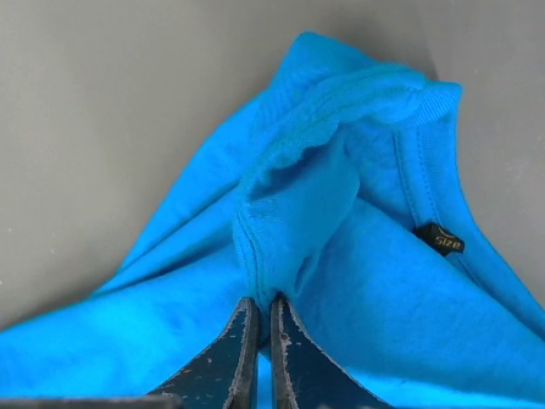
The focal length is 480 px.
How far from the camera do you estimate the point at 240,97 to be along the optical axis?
211 millimetres

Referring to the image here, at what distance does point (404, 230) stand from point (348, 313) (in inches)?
1.63

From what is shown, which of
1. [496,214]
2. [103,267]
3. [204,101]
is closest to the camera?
[496,214]

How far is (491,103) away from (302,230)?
0.296ft

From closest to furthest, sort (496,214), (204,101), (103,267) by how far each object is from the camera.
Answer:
(496,214), (204,101), (103,267)

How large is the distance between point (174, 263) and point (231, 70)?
0.095 metres

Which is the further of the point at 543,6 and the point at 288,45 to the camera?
the point at 288,45

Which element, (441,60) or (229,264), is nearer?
(441,60)

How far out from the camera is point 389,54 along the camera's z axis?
19.1 cm

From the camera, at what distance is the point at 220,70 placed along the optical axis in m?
0.211

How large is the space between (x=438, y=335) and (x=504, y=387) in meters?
0.033

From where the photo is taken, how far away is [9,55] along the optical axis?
0.782 ft

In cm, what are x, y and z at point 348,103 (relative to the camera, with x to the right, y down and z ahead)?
(2.6, -3.5, 16.9)

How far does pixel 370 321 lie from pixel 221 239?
0.259ft

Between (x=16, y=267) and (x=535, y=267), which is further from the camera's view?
(x=16, y=267)

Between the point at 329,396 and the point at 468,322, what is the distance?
0.137 metres

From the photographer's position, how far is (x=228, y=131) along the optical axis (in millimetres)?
211

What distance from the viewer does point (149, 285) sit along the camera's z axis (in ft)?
0.778

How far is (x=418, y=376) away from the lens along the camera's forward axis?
0.618 ft

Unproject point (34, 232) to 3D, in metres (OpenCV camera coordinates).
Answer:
(-0.131, 0.016, 0.263)

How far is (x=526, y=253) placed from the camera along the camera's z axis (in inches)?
7.63

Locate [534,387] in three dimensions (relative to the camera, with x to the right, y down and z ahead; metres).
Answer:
(0.105, 0.073, 0.183)

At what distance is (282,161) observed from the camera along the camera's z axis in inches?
6.57
